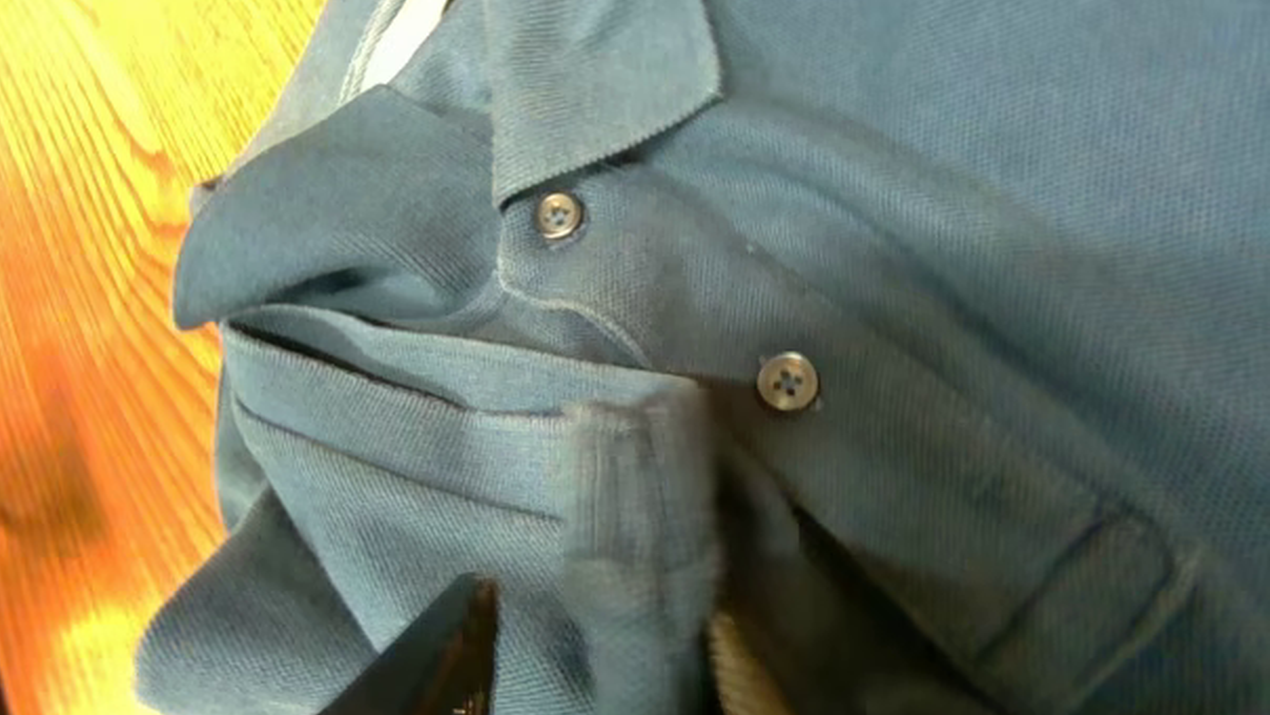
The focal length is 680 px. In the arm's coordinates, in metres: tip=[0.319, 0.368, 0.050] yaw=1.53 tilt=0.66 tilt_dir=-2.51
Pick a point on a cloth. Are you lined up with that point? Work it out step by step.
Cloth: at (917, 184)
Where the gripper would land, going straight down: (589, 611)
Gap right in the picture ≈ 0.043 m
Gap up in the picture ≈ 0.068 m
Picture right, in the arm's axes = (cos(yaw), sin(yaw)) = (cos(1.53), sin(1.53)) = (0.041, 0.999)
Picture up, in the arm's axes = (-sin(yaw), cos(yaw)) = (-0.999, 0.041)
Move = gap right × picture right + gap up × picture up = 0.043 × (0.041, 0.999) + 0.068 × (-0.999, 0.041) = (-0.066, 0.046) m
Goal = tip + move = (0.319, 0.368) + (-0.066, 0.046) = (0.253, 0.414) m
Distance to move = √((-0.066)² + 0.046²) = 0.080 m
Lined up (within 0.02 m)? 0.080 ≥ 0.02, so no
